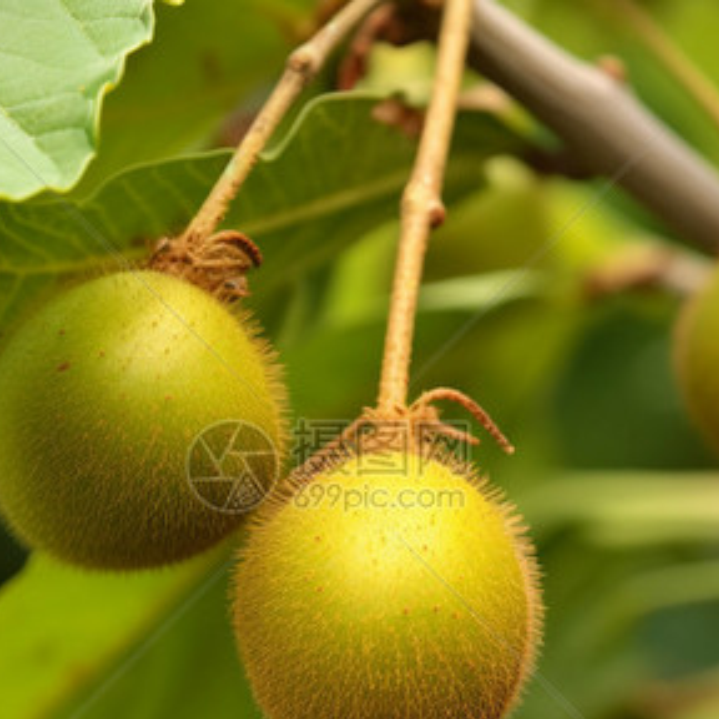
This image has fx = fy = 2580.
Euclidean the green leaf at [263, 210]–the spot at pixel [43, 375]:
3 inches
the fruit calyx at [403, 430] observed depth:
14 inches
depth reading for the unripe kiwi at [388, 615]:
13 inches
